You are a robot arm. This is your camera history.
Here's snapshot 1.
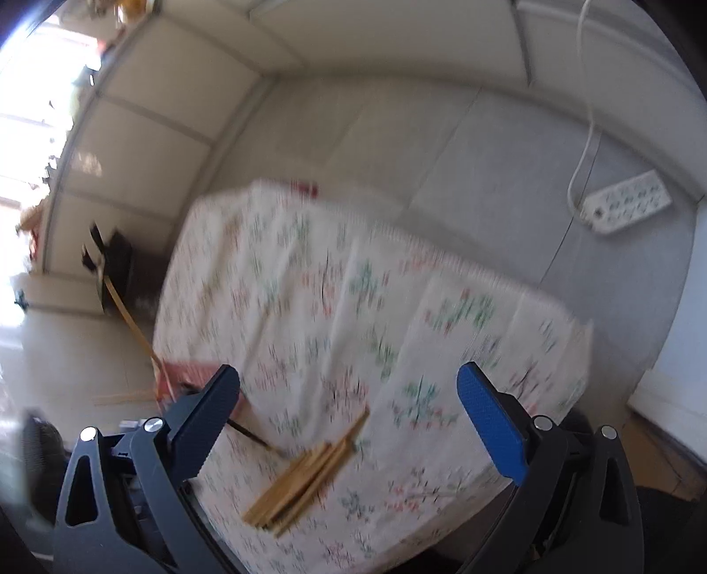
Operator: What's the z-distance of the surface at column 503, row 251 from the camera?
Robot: Roughly 40.5 cm.
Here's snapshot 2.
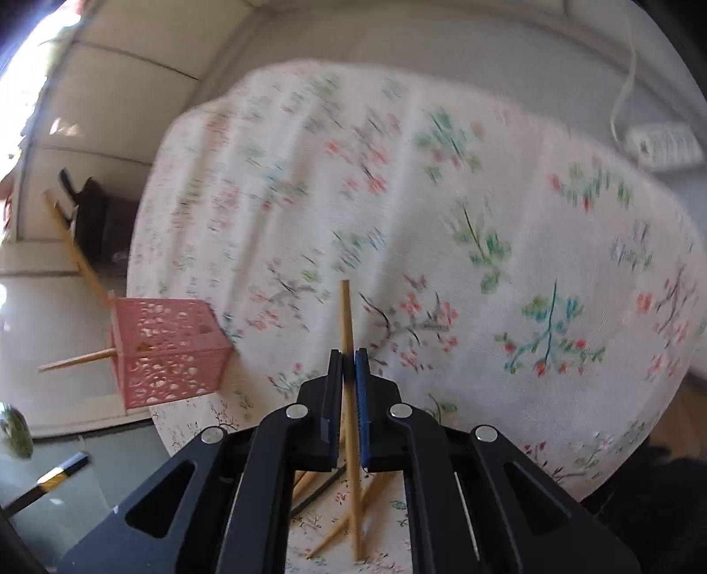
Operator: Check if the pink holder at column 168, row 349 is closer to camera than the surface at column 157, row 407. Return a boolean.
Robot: True
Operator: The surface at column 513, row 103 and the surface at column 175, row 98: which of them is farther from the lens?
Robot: The surface at column 175, row 98.
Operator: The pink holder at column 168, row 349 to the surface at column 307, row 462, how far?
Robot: Roughly 16.7 cm.
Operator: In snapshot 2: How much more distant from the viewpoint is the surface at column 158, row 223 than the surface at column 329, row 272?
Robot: Roughly 15.0 cm.
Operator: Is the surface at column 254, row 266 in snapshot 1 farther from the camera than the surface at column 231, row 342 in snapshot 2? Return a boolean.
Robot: True
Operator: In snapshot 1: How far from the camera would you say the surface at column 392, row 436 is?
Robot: Roughly 20.3 cm.
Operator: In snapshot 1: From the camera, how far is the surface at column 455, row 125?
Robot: Roughly 47.4 cm.
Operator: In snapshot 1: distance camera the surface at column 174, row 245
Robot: Roughly 112.4 cm.
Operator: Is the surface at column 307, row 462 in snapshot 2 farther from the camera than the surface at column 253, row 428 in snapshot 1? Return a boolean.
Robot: False
